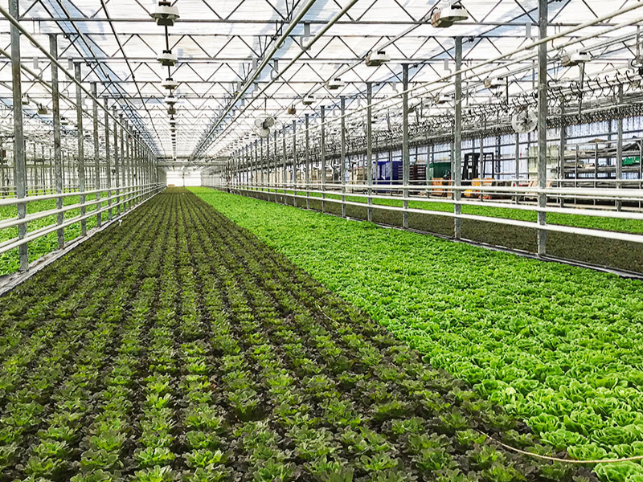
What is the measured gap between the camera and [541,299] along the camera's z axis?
620cm

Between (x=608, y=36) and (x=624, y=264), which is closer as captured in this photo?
(x=624, y=264)

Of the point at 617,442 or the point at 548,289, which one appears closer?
the point at 617,442

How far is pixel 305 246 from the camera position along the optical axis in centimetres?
1106

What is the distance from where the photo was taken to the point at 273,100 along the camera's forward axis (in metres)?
30.5

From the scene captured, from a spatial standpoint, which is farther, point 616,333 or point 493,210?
point 493,210

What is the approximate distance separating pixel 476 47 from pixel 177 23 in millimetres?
8858

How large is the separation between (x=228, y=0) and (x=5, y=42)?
7587 mm

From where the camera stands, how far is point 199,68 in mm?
21647

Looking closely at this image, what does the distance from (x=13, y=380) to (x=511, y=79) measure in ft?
78.7

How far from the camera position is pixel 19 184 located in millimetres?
8868

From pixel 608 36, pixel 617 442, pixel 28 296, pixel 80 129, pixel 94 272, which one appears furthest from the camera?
pixel 608 36

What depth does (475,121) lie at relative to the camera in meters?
31.9

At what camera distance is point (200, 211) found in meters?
23.0

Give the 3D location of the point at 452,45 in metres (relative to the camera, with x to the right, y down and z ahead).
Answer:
(3.70, -5.53, 17.98)

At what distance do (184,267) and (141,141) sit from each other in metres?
32.9

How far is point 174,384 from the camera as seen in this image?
386 centimetres

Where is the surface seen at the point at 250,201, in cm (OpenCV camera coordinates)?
(-369, -206, 3242)

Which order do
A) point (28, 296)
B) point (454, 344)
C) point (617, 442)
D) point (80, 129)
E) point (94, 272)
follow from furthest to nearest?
point (80, 129)
point (94, 272)
point (28, 296)
point (454, 344)
point (617, 442)

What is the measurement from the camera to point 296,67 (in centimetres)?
2165

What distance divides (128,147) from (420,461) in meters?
26.7

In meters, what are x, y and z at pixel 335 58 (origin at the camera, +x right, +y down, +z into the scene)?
(0.41, -5.50, 18.98)

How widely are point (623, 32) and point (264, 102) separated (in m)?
15.0
